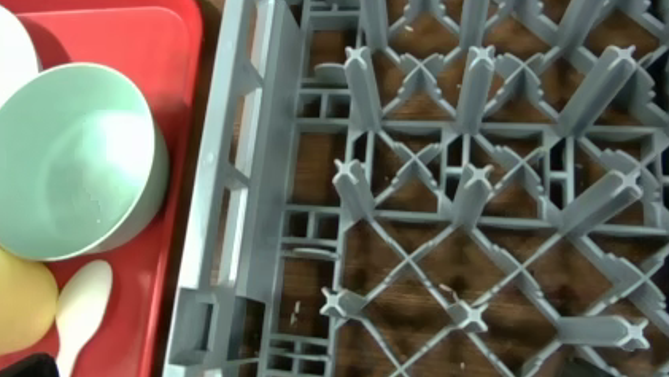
camera proximity the spot at pixel (x=566, y=234) vs the spot at pixel (x=61, y=207) ... The spot at pixel (x=566, y=234)
true distance the spot at pixel (x=324, y=77) to the spot at pixel (x=110, y=108) ... 5.6 inches
the spot at pixel (x=324, y=77) distance from lens ... 11.7 inches
distance between the spot at pixel (x=61, y=207) and the spot at pixel (x=439, y=155) ... 9.4 inches
the spot at pixel (x=415, y=175) observed depth ... 11.1 inches
measured depth of the spot at pixel (x=110, y=108) ... 12.7 inches
the spot at pixel (x=439, y=155) distance from lens ... 11.1 inches
